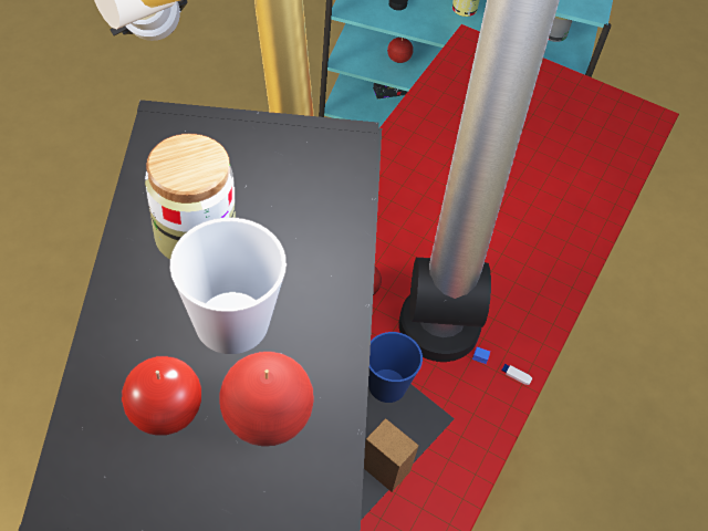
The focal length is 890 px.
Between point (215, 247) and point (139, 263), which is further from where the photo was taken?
point (139, 263)

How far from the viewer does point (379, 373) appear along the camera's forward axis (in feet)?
4.802

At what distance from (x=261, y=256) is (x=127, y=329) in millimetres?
135

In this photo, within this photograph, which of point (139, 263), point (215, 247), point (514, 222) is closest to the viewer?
point (215, 247)

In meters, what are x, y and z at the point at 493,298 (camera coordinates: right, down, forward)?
(0.246, 0.057, 1.576)

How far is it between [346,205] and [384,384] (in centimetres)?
55.9

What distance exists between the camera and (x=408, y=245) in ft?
5.348

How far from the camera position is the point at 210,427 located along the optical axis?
72.1 cm

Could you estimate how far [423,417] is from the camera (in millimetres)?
1428

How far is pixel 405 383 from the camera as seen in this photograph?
1.370 metres

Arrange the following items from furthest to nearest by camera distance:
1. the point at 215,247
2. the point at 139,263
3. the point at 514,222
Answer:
the point at 514,222 > the point at 139,263 > the point at 215,247

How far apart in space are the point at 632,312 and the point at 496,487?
2.312 ft

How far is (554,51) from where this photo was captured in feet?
7.237

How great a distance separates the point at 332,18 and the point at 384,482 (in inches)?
50.88

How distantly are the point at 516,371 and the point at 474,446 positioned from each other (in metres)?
0.155

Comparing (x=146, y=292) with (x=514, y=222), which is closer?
(x=146, y=292)

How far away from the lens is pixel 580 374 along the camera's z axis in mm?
2461

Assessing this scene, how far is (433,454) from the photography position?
1.393 meters

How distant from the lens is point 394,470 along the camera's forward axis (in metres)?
1.292

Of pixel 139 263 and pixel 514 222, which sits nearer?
pixel 139 263

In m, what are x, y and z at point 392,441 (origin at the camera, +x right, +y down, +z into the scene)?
(0.055, 0.255, 1.292)

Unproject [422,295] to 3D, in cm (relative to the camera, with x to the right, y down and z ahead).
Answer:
(10.5, 4.7, 138.8)

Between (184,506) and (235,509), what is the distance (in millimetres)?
39
